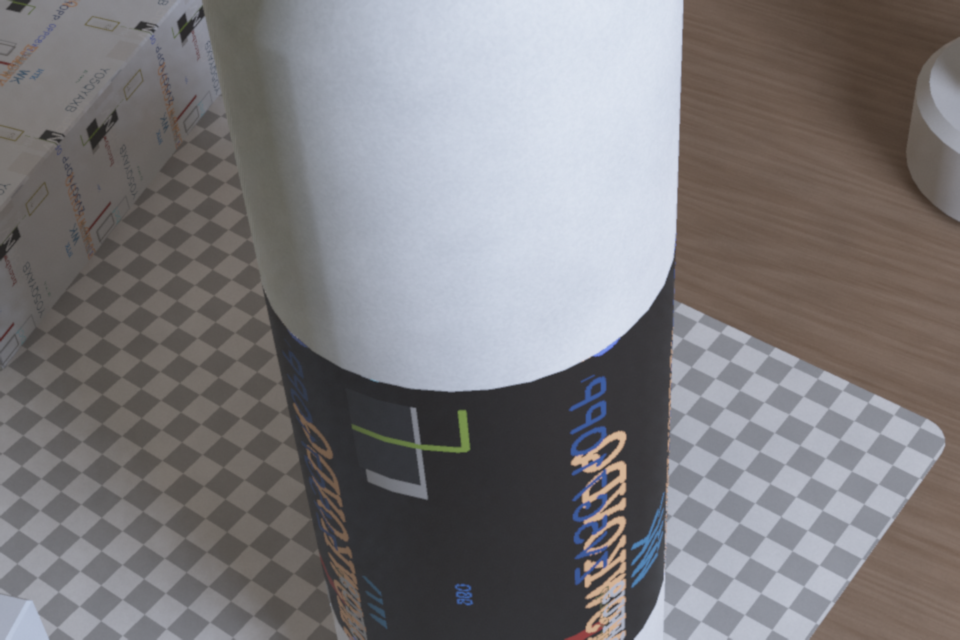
viewer distance to the surface at <534, 237> (meters) ... 0.31
viewer distance to the surface at <473, 614> (meters) ... 0.40
viewer distance to the surface at <667, 595> (meters) ... 0.49
viewer distance to the surface at <11, 329> (meters) ... 0.56
